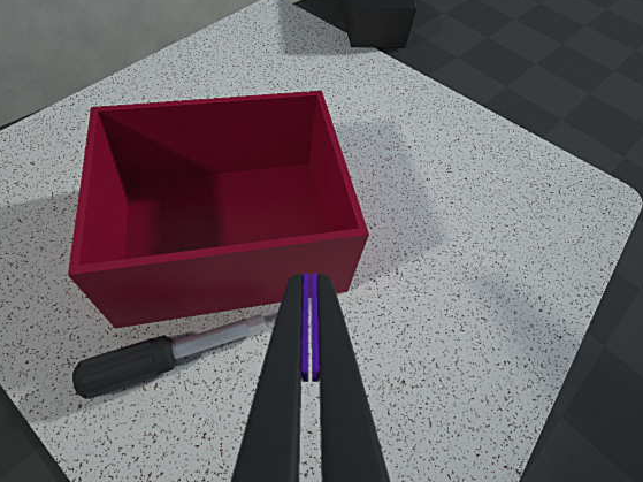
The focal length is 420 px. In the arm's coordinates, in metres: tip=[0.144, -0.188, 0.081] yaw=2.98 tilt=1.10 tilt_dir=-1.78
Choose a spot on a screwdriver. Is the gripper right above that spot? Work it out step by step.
Screwdriver: at (151, 358)
Spot straight below the gripper: (293, 367)
Offset right in the image ≈ -0.076 m
Offset up in the image ≈ -0.002 m
Image right, in the arm's axes = (cos(yaw), sin(yaw)) = (cos(2.98), sin(2.98)) = (-0.987, 0.161)
Image up, in the arm's axes = (-sin(yaw), cos(yaw)) = (-0.161, -0.987)
Move = offset right · image right + offset up · image up = -0.076 · (-0.987, 0.161) + (-0.002) · (-0.161, -0.987) = (0.075, -0.010) m
Goal = tip + move = (0.144, -0.188) + (0.075, -0.010) = (0.219, -0.198) m
Length of the move = √(0.075² + (-0.010)²) = 0.076 m
Lined up (within 0.02 m)? 0.076 ≥ 0.02, so no
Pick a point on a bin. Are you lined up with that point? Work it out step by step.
Bin: at (208, 201)
Spot straight below the gripper: (293, 367)
Offset right in the image ≈ -0.063 m
Offset up in the image ≈ 0.112 m
Image right, in the arm's axes = (cos(yaw), sin(yaw)) = (cos(2.98), sin(2.98)) = (-0.987, 0.161)
Image up, in the arm's axes = (-sin(yaw), cos(yaw)) = (-0.161, -0.987)
Move = offset right · image right + offset up · image up = -0.063 · (-0.987, 0.161) + 0.112 · (-0.161, -0.987) = (0.044, -0.121) m
Goal = tip + move = (0.144, -0.188) + (0.044, -0.121) = (0.188, -0.309) m
Length of the move = √(0.044² + (-0.121)²) = 0.129 m
Lined up (within 0.02 m)? 0.129 ≥ 0.02, so no
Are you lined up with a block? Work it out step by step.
Block: at (374, 1)
Spot straight below the gripper: (293, 367)
Offset right in the image ≈ 0.068 m
Offset up in the image ≈ 0.323 m
Image right, in the arm's axes = (cos(yaw), sin(yaw)) = (cos(2.98), sin(2.98)) = (-0.987, 0.161)
Image up, in the arm's axes = (-sin(yaw), cos(yaw)) = (-0.161, -0.987)
Move = offset right · image right + offset up · image up = 0.068 · (-0.987, 0.161) + 0.323 · (-0.161, -0.987) = (-0.119, -0.308) m
Goal = tip + move = (0.144, -0.188) + (-0.119, -0.308) = (0.025, -0.496) m
Length of the move = √((-0.119)² + (-0.308)²) = 0.330 m
Lined up (within 0.02 m)? 0.330 ≥ 0.02, so no
